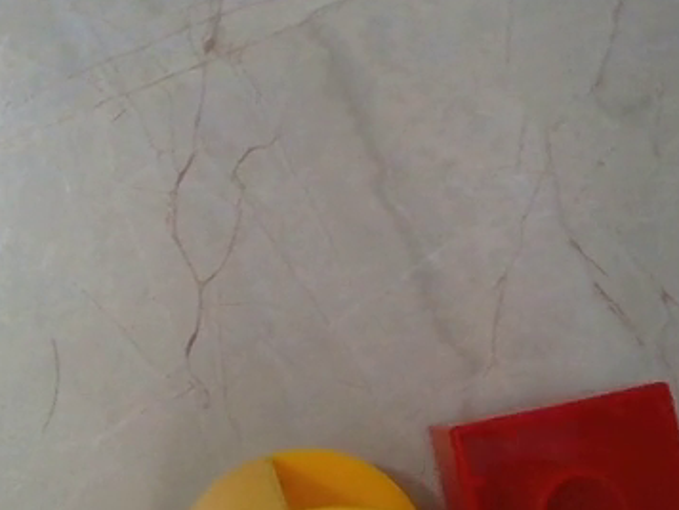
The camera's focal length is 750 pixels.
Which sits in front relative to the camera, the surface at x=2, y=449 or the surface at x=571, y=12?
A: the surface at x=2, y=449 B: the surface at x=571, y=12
A
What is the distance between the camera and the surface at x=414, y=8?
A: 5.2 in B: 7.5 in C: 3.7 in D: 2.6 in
A
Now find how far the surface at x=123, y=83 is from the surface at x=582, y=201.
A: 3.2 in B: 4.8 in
A
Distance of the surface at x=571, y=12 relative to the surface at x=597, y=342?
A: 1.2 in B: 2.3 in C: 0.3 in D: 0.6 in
B
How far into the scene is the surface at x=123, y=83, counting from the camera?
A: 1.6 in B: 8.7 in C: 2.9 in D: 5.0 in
D
